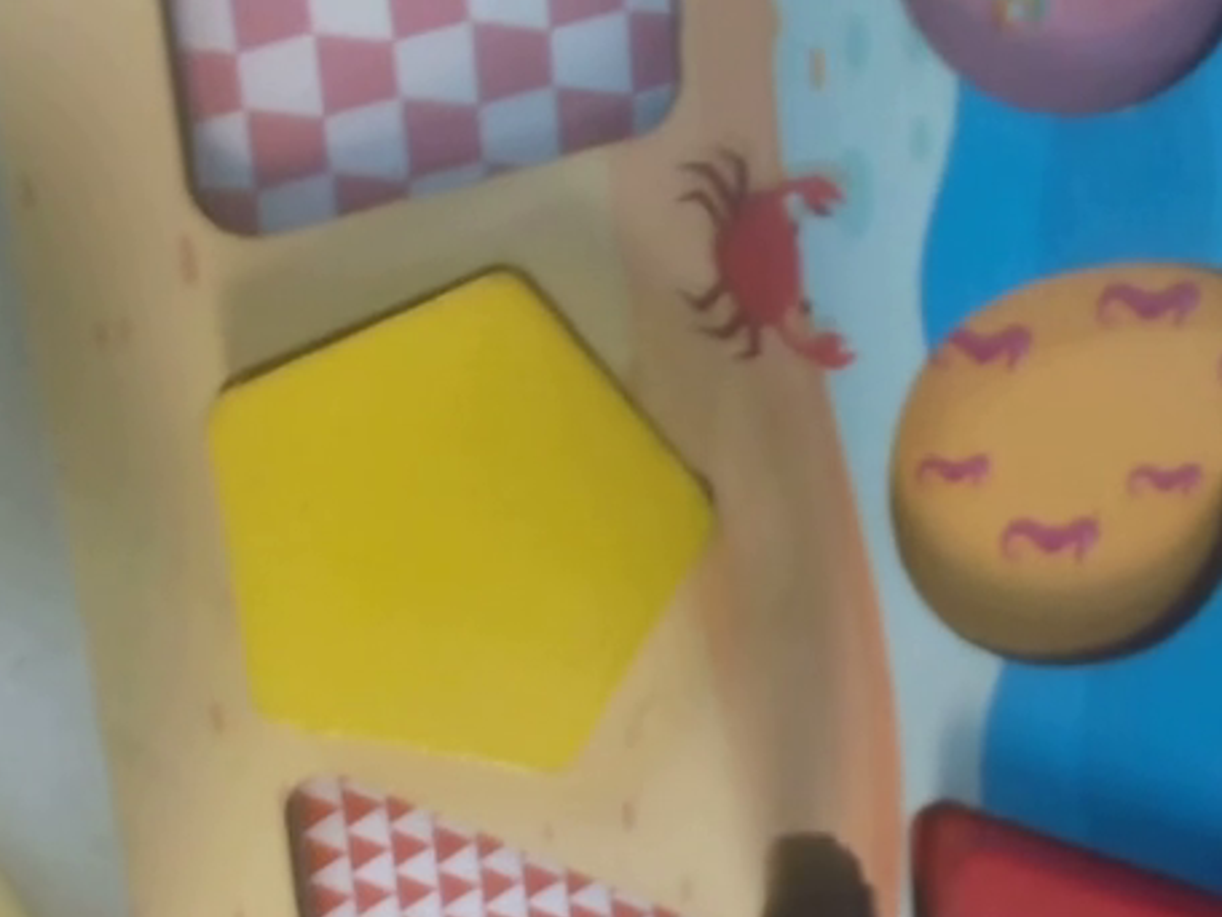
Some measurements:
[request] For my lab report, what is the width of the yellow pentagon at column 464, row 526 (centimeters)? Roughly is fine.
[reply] 3 centimeters.
